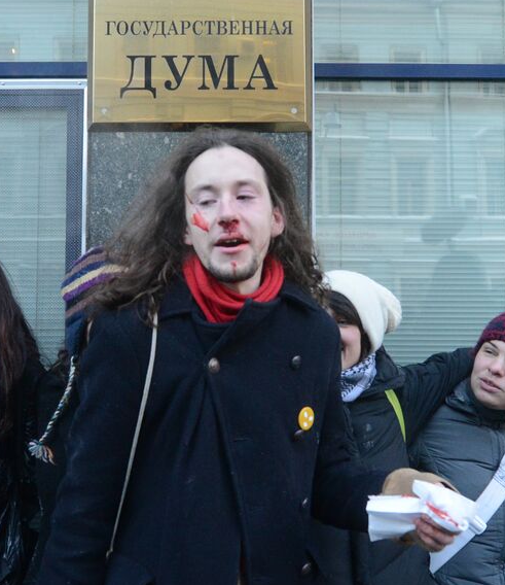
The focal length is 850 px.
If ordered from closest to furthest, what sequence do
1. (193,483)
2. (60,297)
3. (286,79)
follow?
(193,483)
(286,79)
(60,297)

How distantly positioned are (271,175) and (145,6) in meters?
1.58

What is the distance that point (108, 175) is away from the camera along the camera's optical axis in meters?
3.24

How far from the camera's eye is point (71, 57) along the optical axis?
4.15 meters

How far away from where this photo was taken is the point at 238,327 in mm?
1817

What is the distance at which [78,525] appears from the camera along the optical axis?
175 centimetres

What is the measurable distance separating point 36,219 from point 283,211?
2.29m

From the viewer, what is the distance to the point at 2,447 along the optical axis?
272 centimetres

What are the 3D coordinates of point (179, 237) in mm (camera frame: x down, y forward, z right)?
(-129, 1991, -172)

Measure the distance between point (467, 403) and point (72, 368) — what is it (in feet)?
4.59

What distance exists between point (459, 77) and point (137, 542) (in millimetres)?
3190

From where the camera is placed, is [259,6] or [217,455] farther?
[259,6]

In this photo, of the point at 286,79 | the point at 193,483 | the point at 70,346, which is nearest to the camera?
the point at 193,483

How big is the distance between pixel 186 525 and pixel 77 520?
0.74 feet

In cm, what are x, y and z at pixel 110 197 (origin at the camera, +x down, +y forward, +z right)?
(-36, 320, -54)

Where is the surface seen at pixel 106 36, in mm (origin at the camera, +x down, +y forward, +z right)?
(-997, 3299, -571)

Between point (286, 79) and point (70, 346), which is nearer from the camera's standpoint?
point (70, 346)

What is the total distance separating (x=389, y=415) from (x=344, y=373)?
21cm

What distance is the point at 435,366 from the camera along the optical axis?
3157 mm

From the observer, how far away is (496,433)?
297cm

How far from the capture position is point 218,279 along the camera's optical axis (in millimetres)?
1862

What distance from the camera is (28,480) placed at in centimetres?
280

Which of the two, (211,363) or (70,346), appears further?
(70,346)
